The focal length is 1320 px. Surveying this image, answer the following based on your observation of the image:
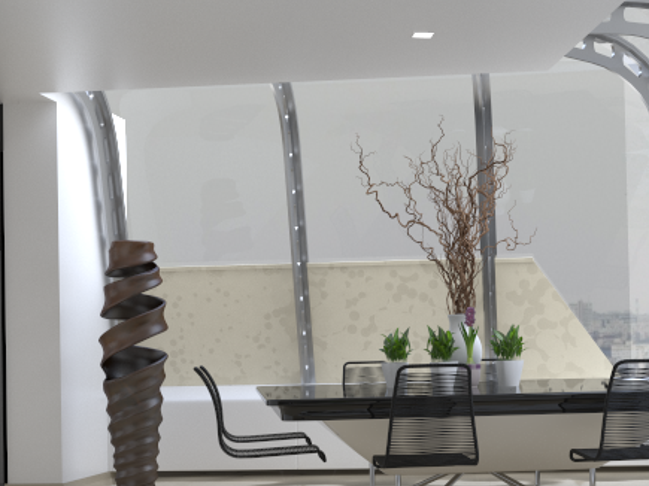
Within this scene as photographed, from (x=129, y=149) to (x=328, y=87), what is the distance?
178 cm

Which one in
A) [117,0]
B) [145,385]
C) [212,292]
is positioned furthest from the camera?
[212,292]

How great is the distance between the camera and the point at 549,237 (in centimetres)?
1059

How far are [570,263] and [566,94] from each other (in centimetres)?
136

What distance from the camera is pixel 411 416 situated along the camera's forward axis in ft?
19.5

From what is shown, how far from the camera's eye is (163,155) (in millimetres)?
10978

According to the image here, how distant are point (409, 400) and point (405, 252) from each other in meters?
4.60

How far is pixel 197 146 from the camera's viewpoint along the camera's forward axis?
10.9 m

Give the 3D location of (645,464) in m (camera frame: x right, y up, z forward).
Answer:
(2.49, -1.72, 10.08)

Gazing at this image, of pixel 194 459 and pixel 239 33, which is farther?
pixel 194 459

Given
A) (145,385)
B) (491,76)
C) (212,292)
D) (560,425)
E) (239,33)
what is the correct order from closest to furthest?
(560,425)
(239,33)
(145,385)
(491,76)
(212,292)

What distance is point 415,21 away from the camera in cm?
779

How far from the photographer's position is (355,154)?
422 inches

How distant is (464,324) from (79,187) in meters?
3.90

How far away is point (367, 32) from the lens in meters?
8.04

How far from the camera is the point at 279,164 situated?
35.5 feet

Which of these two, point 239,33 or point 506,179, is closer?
point 239,33

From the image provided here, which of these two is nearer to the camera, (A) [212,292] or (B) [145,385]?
(B) [145,385]

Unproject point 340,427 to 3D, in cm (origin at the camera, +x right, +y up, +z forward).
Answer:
(8, -92, 660)

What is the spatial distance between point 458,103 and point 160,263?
2.83 meters

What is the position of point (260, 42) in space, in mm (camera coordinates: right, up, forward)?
(-390, 1232, 8291)

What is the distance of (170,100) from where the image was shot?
1074cm

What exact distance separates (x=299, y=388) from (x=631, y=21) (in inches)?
137
